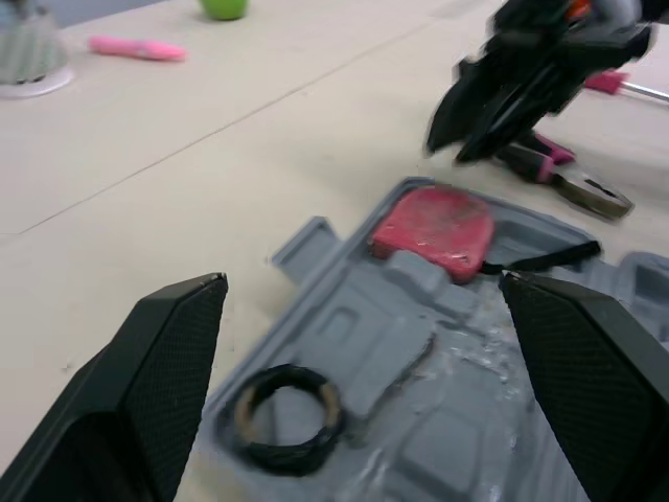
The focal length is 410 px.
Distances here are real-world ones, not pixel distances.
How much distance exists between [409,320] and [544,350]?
0.366 feet

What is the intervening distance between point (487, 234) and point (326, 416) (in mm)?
133

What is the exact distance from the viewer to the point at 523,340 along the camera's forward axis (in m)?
0.10

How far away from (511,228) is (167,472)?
225 millimetres

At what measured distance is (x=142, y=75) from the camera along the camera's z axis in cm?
44.7

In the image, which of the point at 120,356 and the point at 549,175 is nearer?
the point at 120,356

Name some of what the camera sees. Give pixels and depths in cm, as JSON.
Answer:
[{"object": "tape roll", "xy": [283, 416], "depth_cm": 16.3}]

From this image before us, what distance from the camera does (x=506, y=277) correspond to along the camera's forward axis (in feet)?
0.34

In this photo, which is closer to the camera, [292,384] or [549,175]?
[292,384]

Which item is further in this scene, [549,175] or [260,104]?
[260,104]

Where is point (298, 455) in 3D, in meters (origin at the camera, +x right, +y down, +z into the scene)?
(-0.012, 0.075, 0.151)

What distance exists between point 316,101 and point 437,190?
18.8 centimetres

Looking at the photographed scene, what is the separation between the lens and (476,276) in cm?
21.7

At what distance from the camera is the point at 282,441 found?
157mm

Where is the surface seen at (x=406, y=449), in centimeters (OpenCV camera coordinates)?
(2.8, 7.4, 15.4)

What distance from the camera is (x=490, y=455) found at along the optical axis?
0.15 metres

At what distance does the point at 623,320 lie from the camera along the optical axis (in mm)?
69

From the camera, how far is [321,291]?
20.4cm
